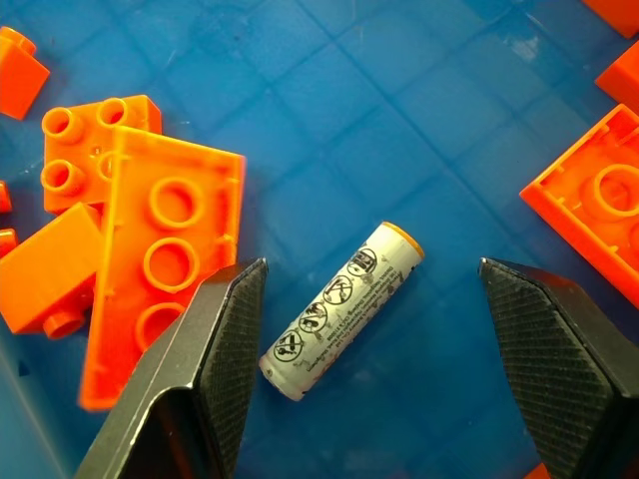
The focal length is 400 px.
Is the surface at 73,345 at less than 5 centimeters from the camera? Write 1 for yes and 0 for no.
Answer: 0
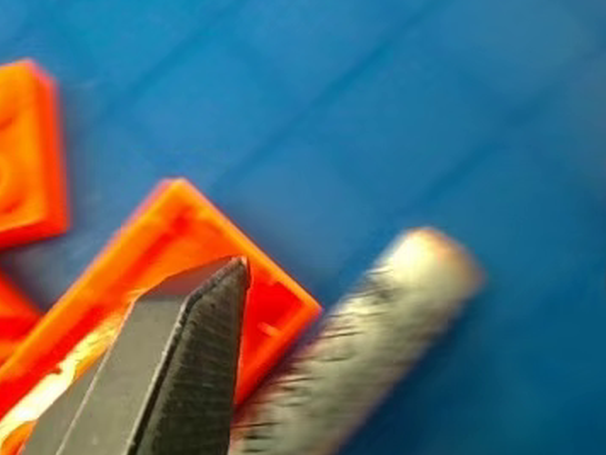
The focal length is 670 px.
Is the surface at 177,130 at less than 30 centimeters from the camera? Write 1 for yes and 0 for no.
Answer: 1
